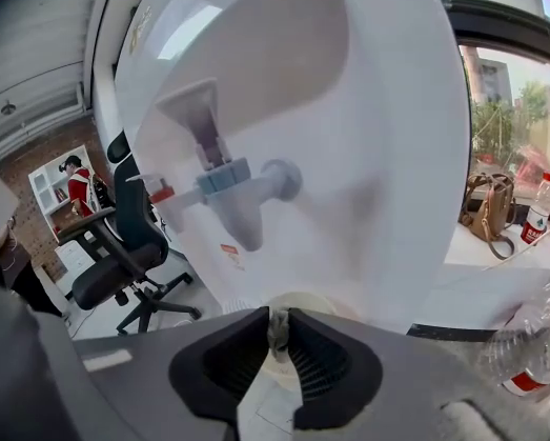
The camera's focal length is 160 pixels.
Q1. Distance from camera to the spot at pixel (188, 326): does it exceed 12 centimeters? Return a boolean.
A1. false

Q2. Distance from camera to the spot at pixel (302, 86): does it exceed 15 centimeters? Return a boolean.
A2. false

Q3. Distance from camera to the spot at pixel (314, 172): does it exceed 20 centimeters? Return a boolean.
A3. false

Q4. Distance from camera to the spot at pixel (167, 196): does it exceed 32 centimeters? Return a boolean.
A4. false

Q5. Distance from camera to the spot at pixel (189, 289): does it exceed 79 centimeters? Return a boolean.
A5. true

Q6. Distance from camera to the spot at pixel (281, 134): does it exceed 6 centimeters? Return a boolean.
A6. true

